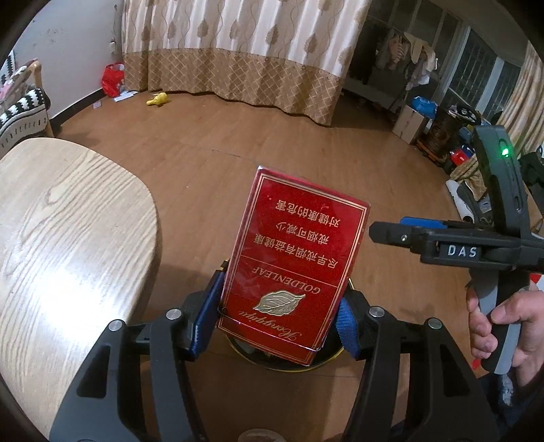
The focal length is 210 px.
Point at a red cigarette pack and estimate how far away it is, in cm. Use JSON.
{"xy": [296, 269], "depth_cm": 9.2}
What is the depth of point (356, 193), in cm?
97.5
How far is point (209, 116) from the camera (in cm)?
118.8
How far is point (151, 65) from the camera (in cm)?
118.7
